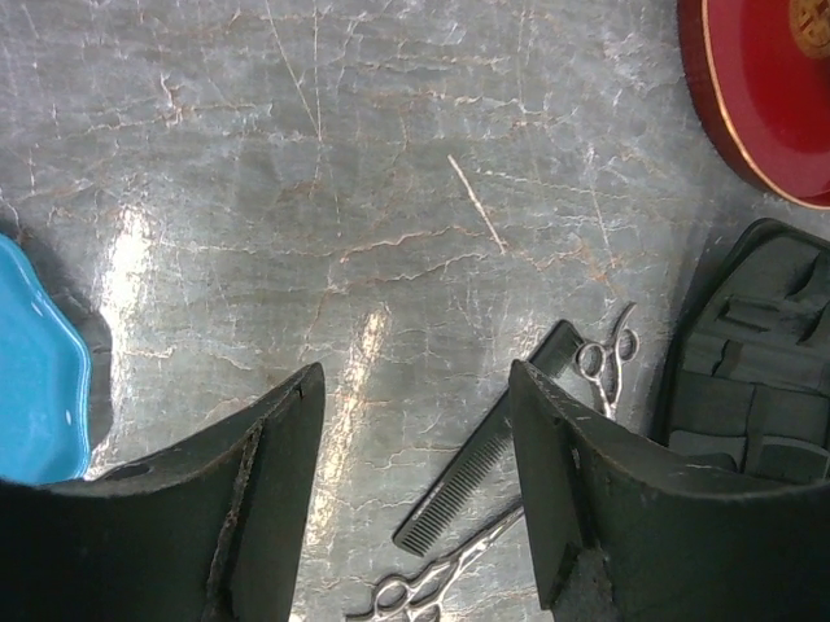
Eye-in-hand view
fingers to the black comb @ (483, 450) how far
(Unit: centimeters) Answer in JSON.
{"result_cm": 20.4}

